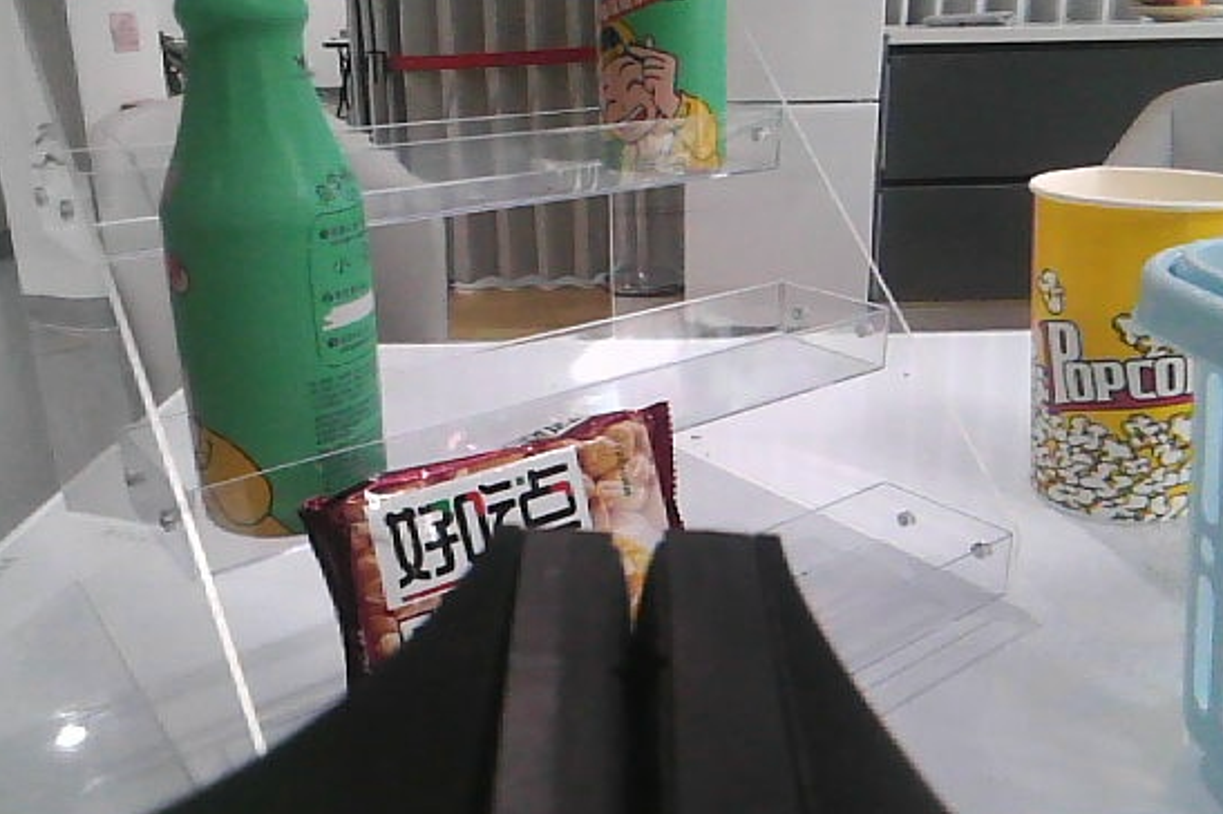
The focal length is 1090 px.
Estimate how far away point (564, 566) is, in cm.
10.7
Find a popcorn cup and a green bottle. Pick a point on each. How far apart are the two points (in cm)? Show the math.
Popcorn cup: at (1112, 399), depth ~ 57.3 cm
Green bottle: at (262, 202), depth ~ 34.9 cm
Gap in the image plane ~ 37.2 cm
Depth gap = 57.3 - 34.9 = 22.4 cm
Total distance = sqrt(gap in the image plane**2 + depth gap**2) = sqrt(37.2**2 + 22.4**2) = 43.4 cm
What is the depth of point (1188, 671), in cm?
40.6
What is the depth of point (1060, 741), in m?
0.425
